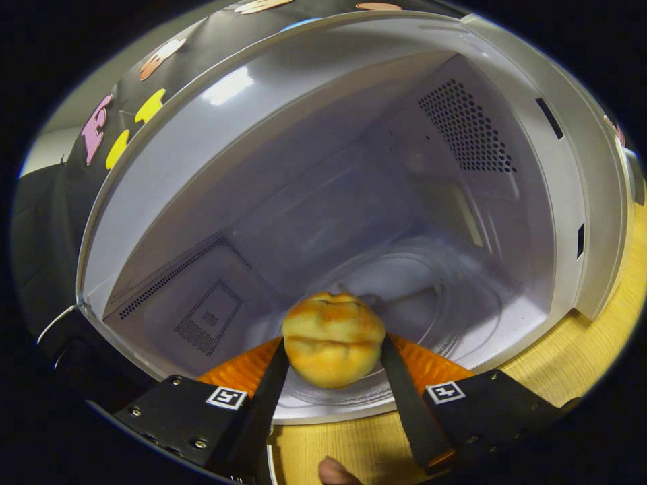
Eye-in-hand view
**Of the point at (315,372) and the point at (305,206), which lies nearer to the camera? Use a full sentence.**
From the camera's viewpoint, the closer of the point at (315,372) and the point at (305,206) is the point at (315,372).

**I want to know how far the open white microwave seen at (327,201) is from the camera. Give it in centimeters. Use a full sentence.**
From the lens, the open white microwave seen at (327,201) is about 29 cm away.

**Which lies at the greater depth: the point at (384,212) or the point at (197,382)? Use a full sentence.**
Comparing how far the point at (384,212) and the point at (197,382) are from the camera, the farther is the point at (384,212).

**need distance the open white microwave seen at (327,201) to the point at (345,211)
Give it in centimeters. Use a full sentence.**
A string stretched from the open white microwave seen at (327,201) to the point at (345,211) would measure 3 cm.

**Roughly how far is the point at (305,206) from the point at (384,212) in the actual scene, in centimeters? Use a full sentence.**
A straight line from the point at (305,206) to the point at (384,212) would be 11 cm long.

**Could you estimate how far the point at (345,211) is from the camera, in centimeters? Use a full sentence.**
The range from the camera to the point at (345,211) is 30 cm.

**In the actual world, the point at (315,372) is how far from the point at (296,209), in centimeters? Use a full sentence.**
The distance of the point at (315,372) from the point at (296,209) is about 24 cm.

**Please determine how far apart the point at (315,207) and the point at (197,382) are. Give it in centimeters. Use a full sentence.**
The distance separating the point at (315,207) and the point at (197,382) is roughly 27 cm.

